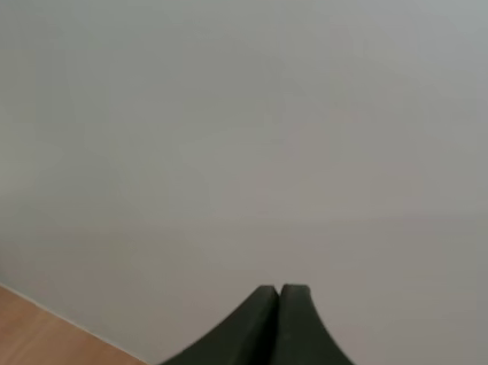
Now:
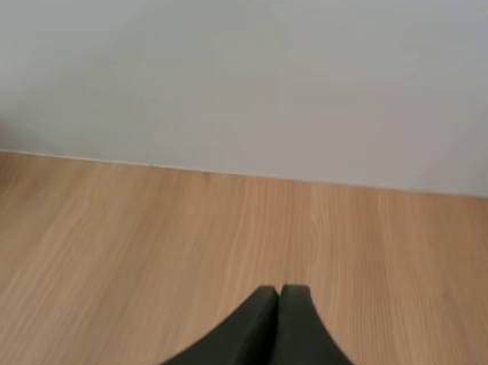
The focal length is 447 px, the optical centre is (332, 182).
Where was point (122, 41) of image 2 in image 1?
[102, 240]
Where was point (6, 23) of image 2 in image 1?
[0, 181]
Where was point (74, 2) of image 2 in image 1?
[68, 195]
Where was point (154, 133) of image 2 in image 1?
[105, 314]
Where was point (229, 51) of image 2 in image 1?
[201, 291]
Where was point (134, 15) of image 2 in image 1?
[121, 229]
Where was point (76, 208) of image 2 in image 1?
out of view
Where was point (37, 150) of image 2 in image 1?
out of view
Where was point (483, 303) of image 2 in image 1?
out of view
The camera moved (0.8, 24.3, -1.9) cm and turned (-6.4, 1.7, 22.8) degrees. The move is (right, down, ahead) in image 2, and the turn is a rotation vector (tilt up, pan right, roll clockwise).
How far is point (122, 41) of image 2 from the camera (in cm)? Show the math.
In image 1: (102, 240)
Lens distortion: small
Without the rotation = (102, 240) rotated by (6.4, -1.7, -22.8) degrees = (121, 278)
Disparity in y = 278 - 41 = 237 px
Pixels from centre = 278 - 182 = 96 px
Depth = (focal length * move down - pixels from centre * move ahead) / disparity = (447 * 24.3 - 96 * (-1.9)) / 237 = (10862.1 - (-182.4)) / 237 = 11044.5 / 237 = 46.6 cm
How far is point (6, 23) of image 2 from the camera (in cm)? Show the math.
In image 1: (0, 181)
Lens distortion: too large to triangulate
Depth ≈ 44.7 cm
